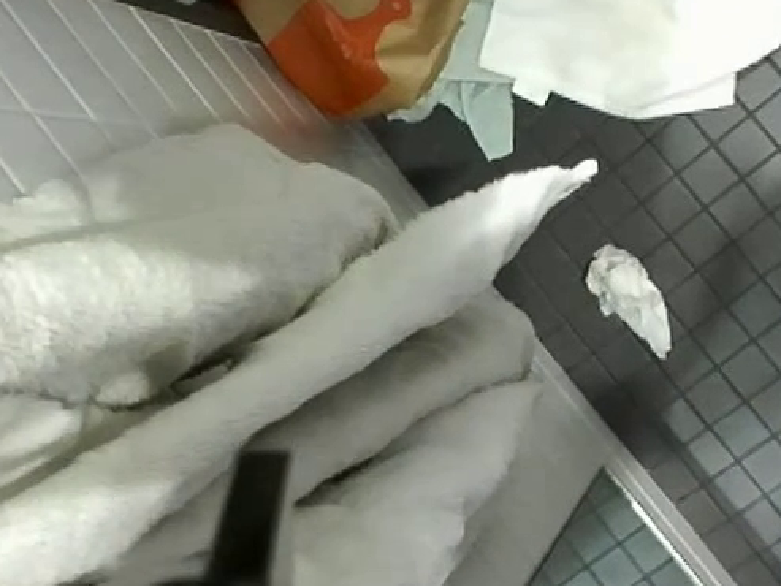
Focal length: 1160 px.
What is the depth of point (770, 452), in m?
1.45
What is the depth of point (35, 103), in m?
0.78
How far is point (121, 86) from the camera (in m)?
0.91
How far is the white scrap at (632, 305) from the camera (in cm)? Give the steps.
Real size ≈ 15.9 cm
Edges: (599, 250), (664, 357)
Apparent size = √((664 - 599)² + (357 - 250)²) = 125 px
Distance from the camera = focal length × real size / apparent size = 1160 × 15.9 / 125 = 147.6 cm
